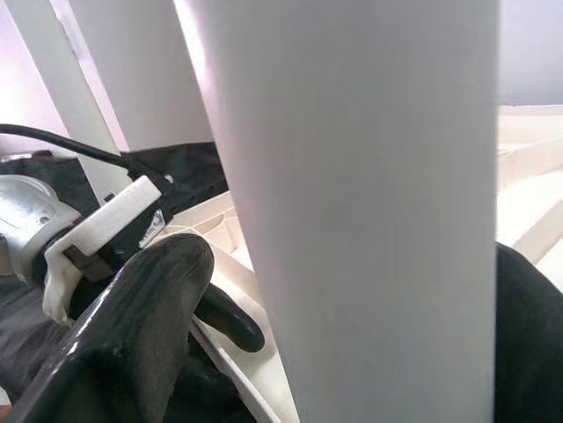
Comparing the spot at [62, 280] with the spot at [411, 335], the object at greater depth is the spot at [62, 280].
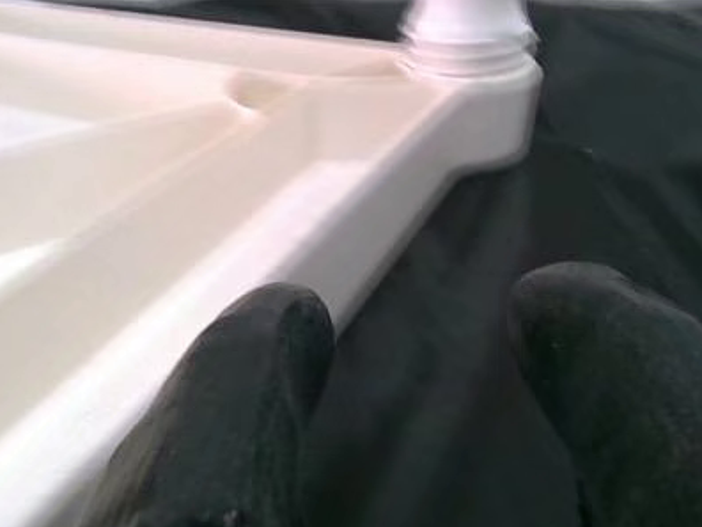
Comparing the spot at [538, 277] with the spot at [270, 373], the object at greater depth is the spot at [538, 277].
